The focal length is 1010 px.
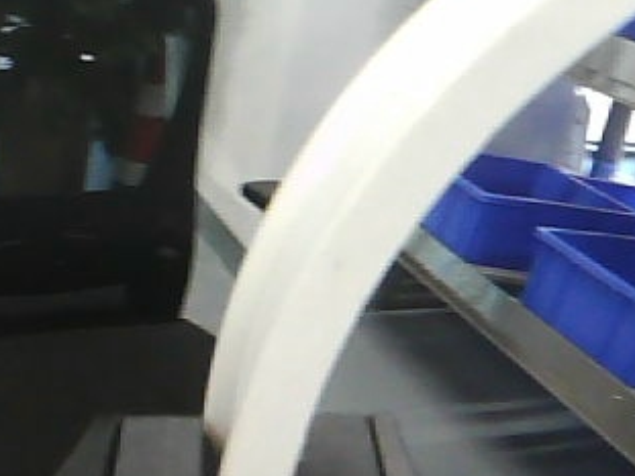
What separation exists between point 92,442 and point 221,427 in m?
0.013

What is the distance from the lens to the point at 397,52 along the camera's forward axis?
9.7 centimetres

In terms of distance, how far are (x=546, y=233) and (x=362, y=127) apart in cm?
195.5

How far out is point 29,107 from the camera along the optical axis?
1.420m

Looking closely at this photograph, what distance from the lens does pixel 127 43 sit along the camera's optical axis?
4.899 ft

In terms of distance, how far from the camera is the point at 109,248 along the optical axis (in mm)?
1559

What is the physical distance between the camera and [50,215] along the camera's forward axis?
4.884 ft

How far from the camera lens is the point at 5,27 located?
139.5 centimetres

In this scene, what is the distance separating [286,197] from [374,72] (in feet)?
0.049

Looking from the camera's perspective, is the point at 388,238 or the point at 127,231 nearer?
the point at 388,238

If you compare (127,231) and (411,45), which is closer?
(411,45)

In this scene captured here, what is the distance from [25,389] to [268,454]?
132.3 cm

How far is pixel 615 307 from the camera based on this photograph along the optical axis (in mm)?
1840

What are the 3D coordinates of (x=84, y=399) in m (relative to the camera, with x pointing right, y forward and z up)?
(-0.314, 1.346, -0.217)

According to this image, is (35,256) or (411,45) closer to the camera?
(411,45)

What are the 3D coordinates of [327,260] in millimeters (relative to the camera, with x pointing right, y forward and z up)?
(1, 86, -2)

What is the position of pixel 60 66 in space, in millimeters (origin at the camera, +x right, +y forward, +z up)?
(-378, 1443, 253)

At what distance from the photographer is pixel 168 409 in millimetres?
1370

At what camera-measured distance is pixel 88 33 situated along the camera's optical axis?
4.808 ft

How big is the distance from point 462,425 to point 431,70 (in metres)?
2.338
